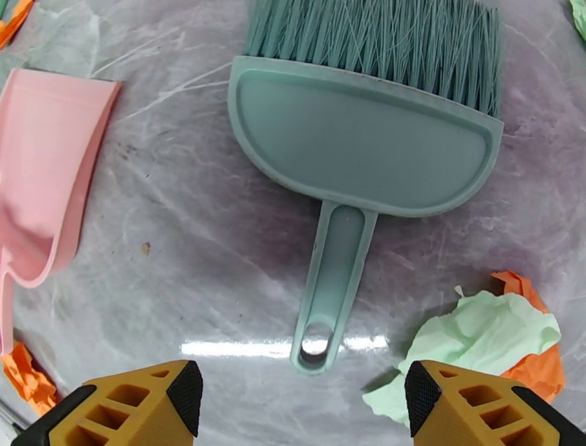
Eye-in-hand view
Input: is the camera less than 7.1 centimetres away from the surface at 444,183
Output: nope
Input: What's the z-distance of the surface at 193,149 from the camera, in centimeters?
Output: 13.1
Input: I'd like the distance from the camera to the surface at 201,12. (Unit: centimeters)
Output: 12.2
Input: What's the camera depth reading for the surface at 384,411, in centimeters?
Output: 13.3
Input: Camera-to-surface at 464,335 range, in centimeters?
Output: 11.0
